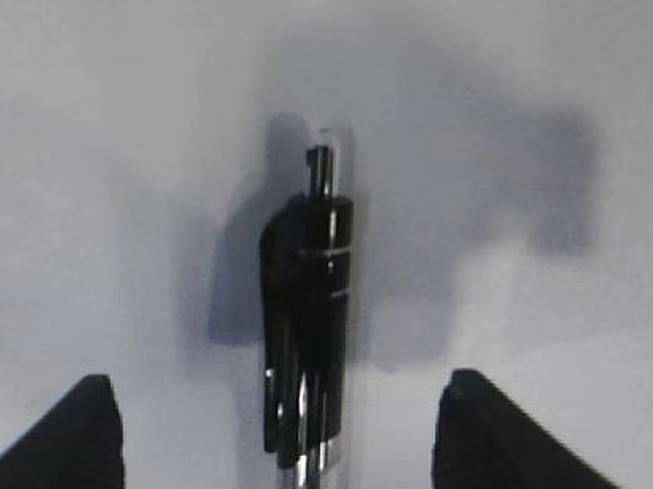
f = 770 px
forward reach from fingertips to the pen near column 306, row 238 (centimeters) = 2
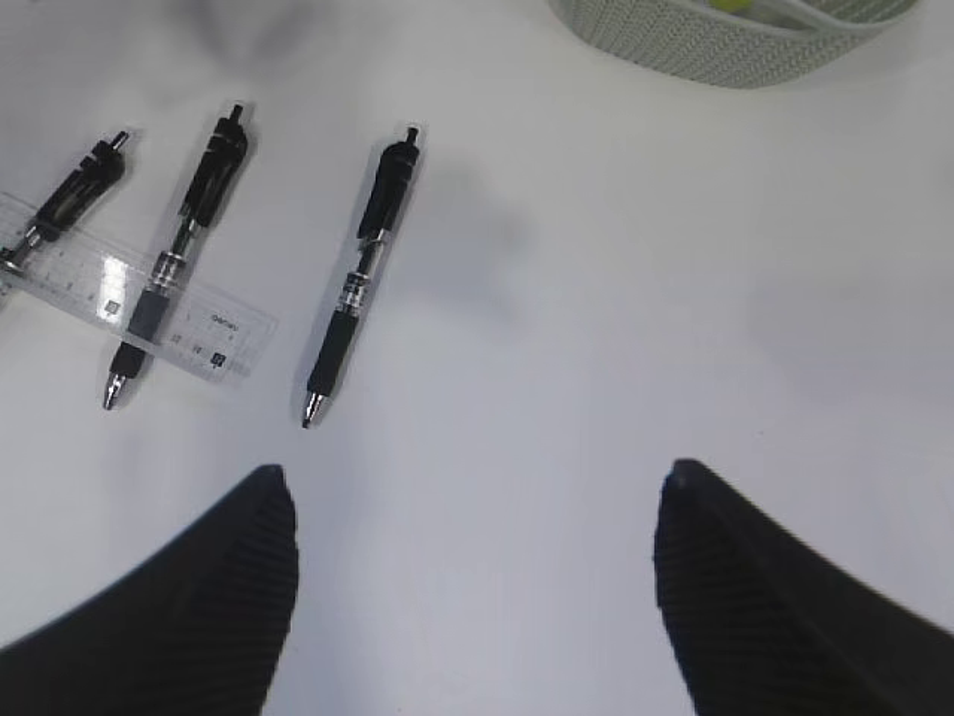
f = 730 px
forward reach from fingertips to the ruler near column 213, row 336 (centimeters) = 20
